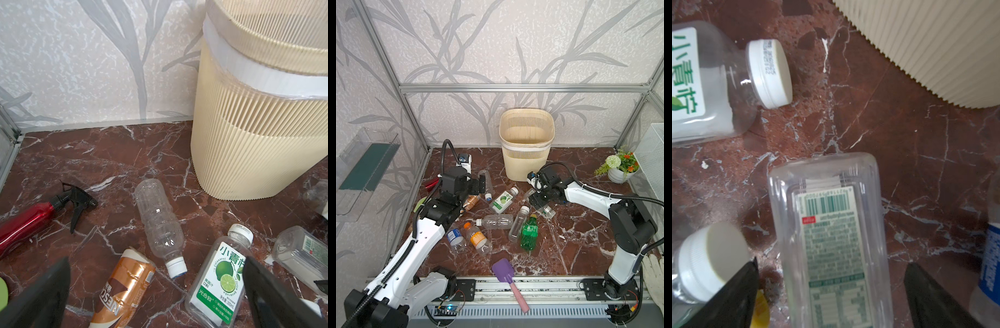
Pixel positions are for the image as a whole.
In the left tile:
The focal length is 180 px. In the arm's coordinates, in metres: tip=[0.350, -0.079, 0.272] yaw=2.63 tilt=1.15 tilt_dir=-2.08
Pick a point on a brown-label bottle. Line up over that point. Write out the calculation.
Brown-label bottle: at (124, 292)
Going straight down, the gripper lands at: (155, 307)
Offset right in the picture ≈ -0.043 m
Offset up in the picture ≈ 0.013 m
Picture right, in the arm's axes = (cos(yaw), sin(yaw)) = (cos(2.63), sin(2.63)) = (-0.872, 0.490)
Picture up, in the arm's axes = (-sin(yaw), cos(yaw)) = (-0.490, -0.872)
Move = offset right * picture right + offset up * picture up = -0.043 * (-0.872, 0.490) + 0.013 * (-0.490, -0.872) = (0.031, -0.032) m
Target = tip + move = (0.350, -0.079) + (0.031, -0.032) = (0.381, -0.111) m
Length of the move = sqrt(0.031^2 + (-0.032)^2) = 0.045 m
Lined up already (within 0.02 m)? 0.045 >= 0.02, so no
